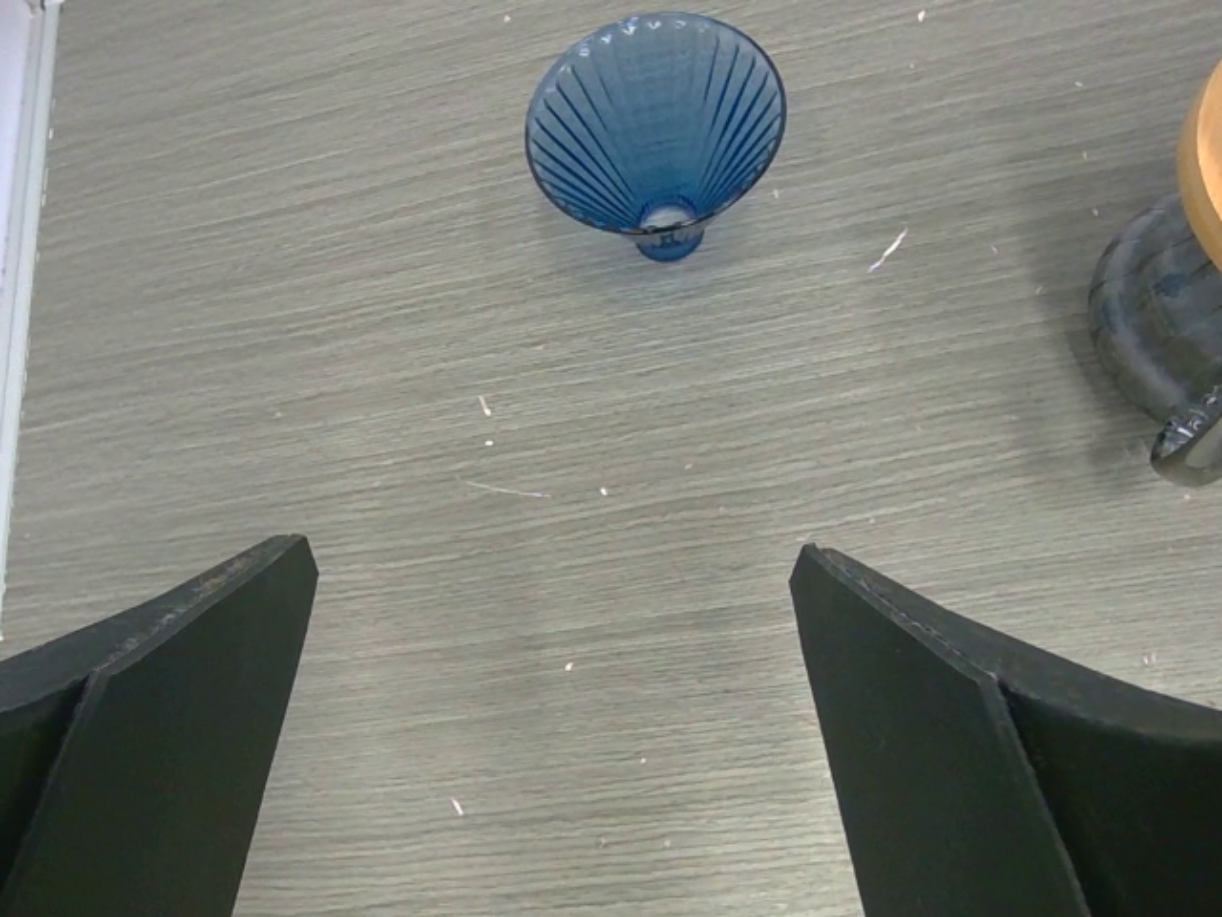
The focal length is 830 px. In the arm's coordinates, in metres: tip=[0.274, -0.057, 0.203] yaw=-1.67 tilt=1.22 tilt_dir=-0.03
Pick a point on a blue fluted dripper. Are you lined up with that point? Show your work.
Blue fluted dripper: at (659, 104)
Where the gripper would land if lowered straight down: (642, 666)
Gap right in the picture ≈ 0.021 m
Gap up in the picture ≈ 0.216 m
Picture right, in the arm's axes = (cos(yaw), sin(yaw)) = (cos(-1.67), sin(-1.67)) = (-0.099, -0.995)
Picture up, in the arm's axes = (-sin(yaw), cos(yaw)) = (0.995, -0.099)
Move = gap right × picture right + gap up × picture up = 0.021 × (-0.099, -0.995) + 0.216 × (0.995, -0.099) = (0.213, -0.042) m
Goal = tip + move = (0.274, -0.057) + (0.213, -0.042) = (0.487, -0.099) m
Length of the move = √(0.213² + (-0.042)²) = 0.217 m
Lined up (within 0.02 m)? 0.217 ≥ 0.02, so no
